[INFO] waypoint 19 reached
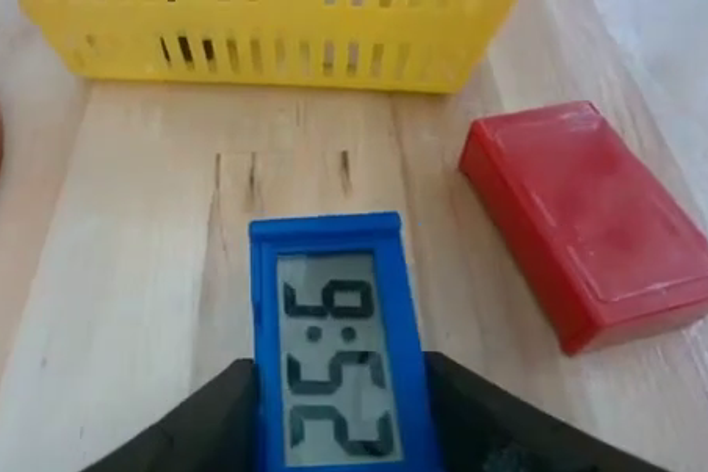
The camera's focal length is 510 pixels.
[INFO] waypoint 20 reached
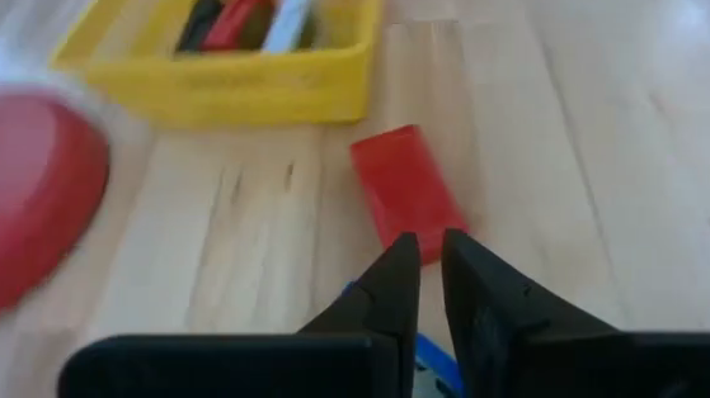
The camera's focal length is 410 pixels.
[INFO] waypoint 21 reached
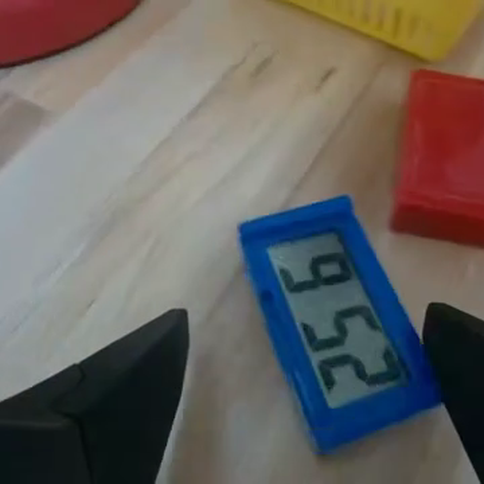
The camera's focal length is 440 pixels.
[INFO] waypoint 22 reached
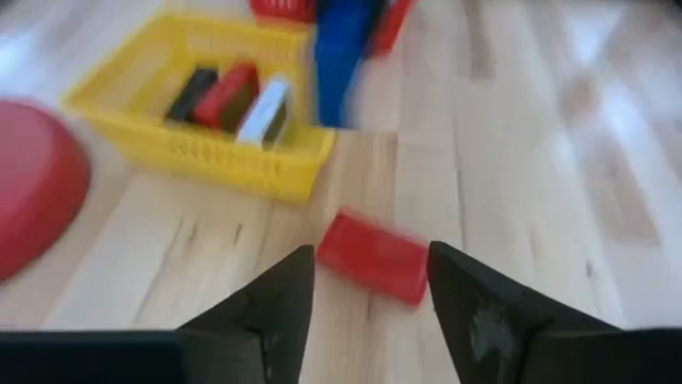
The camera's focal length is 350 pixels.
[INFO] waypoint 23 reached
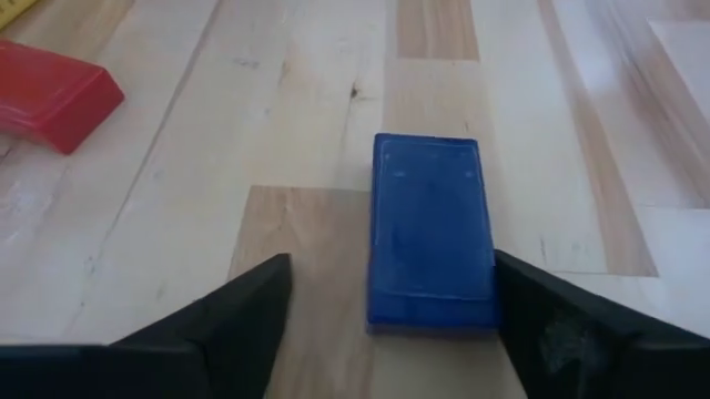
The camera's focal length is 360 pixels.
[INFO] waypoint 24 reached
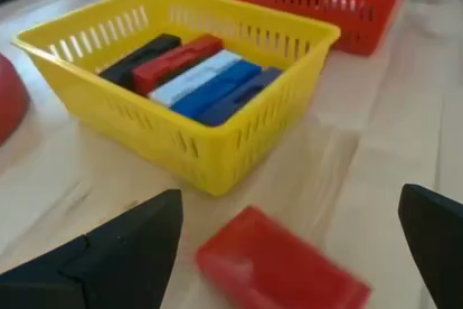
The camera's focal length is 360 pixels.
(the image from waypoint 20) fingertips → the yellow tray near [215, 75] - 128 millimetres
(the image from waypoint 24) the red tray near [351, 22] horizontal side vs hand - Right
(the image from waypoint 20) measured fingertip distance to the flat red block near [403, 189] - 66 millimetres
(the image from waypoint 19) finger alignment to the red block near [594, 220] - Right: 54 millimetres, up: 32 millimetres
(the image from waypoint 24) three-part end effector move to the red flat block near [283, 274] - Left: 2 millimetres, down: 42 millimetres, forward: 16 millimetres
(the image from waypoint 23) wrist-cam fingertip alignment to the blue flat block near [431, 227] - Right: 9 millimetres, up: 18 millimetres
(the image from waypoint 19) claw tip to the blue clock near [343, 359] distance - 11 millimetres
